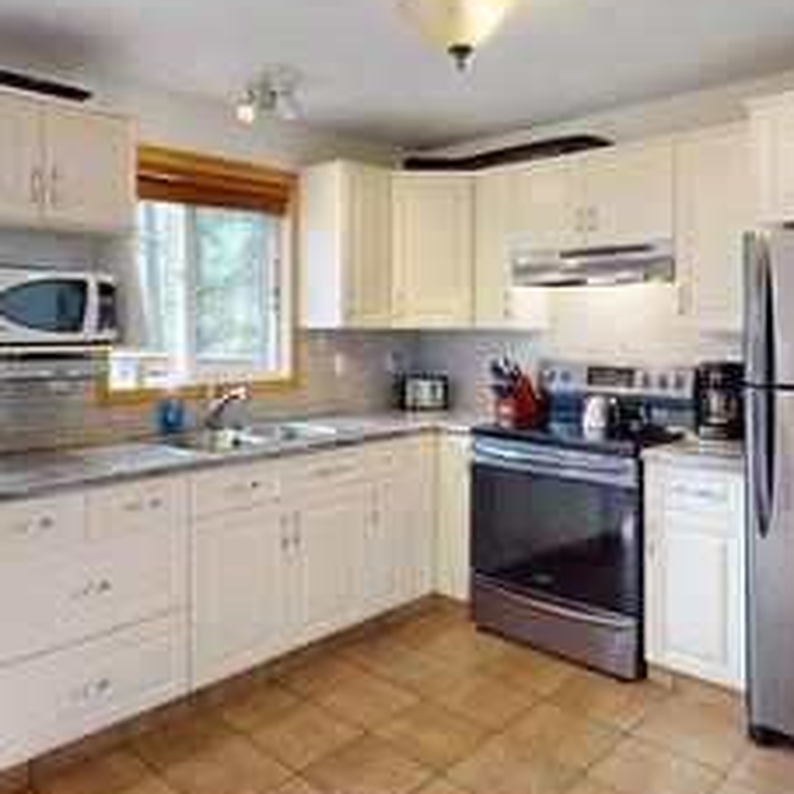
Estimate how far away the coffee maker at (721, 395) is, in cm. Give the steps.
Opposite edges: (719, 360), (717, 440)
Physical size ~ 30.8 cm
Apparent size = sqrt((719 - 717)**2 + (440 - 360)**2) = 80 px
Focal length ~ 730 px
Depth = focal length * physical size / apparent size = 730 * 30.8 / 80 = 281.1 cm
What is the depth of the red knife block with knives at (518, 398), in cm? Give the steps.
Opposite edges: (514, 360), (515, 429)
Physical size ~ 31.1 cm
Apparent size = sqrt((515 - 514)**2 + (429 - 360)**2) = 69 px
Depth = focal length * physical size / apparent size = 730 * 31.1 / 69 = 329.0 cm
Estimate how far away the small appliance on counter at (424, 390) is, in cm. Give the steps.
Opposite edges: (399, 392), (449, 392)
Physical size ~ 26.7 cm
Apparent size = 449 - 399 = 50 px
Depth = focal length * physical size / apparent size = 730 * 26.7 / 50 = 389.8 cm
